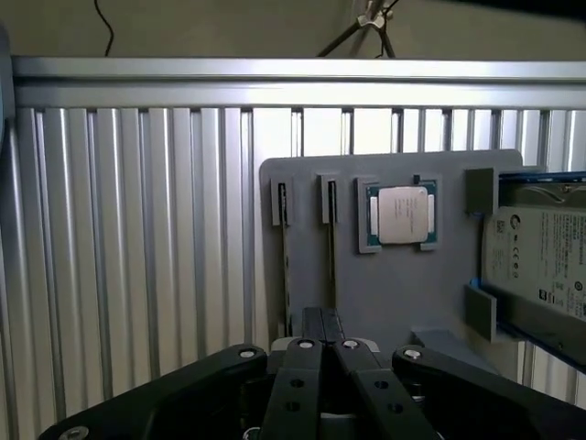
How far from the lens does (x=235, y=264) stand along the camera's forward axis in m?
0.29

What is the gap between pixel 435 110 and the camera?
0.29 m

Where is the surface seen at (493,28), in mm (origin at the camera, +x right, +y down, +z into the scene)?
(622, -604, 1103)

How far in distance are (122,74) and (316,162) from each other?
0.545 ft

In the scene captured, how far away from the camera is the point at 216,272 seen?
0.966ft

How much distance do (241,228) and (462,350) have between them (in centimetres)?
18.8

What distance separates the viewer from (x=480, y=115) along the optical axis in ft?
0.94

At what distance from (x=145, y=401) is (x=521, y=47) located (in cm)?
139.4

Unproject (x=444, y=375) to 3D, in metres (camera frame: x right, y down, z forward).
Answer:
(0.040, 0.040, 0.095)

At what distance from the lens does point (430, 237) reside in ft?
0.91

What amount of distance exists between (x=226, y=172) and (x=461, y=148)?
190 mm

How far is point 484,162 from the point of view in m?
0.28

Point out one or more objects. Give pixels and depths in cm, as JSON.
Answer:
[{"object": "ram", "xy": [330, 252], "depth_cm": 27.8}, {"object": "hard drive", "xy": [539, 265], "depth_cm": 22.0}, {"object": "grey holder", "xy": [403, 294], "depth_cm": 29.2}, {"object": "cpu", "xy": [403, 214], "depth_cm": 27.1}]

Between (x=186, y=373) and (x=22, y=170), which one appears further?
(x=22, y=170)

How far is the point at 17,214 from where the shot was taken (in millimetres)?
285

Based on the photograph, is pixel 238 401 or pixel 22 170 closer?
pixel 238 401

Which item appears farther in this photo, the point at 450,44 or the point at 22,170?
the point at 450,44

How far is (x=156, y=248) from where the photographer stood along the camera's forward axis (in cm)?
29.2
